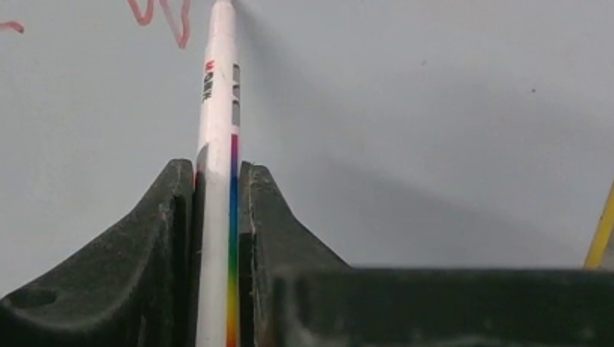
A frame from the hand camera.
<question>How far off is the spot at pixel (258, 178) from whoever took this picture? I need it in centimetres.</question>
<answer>Its depth is about 14 centimetres.</answer>
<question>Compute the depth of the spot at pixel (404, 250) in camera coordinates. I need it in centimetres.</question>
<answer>Looks like 28 centimetres.</answer>
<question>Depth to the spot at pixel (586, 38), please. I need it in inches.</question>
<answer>It's about 9 inches away.</answer>
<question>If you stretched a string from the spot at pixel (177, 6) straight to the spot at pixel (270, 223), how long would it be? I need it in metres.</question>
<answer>About 0.12 metres, straight-line.</answer>
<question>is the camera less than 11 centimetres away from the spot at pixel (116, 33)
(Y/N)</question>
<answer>N</answer>
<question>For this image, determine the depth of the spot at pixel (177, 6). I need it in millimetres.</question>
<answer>I'd estimate 203 millimetres.</answer>
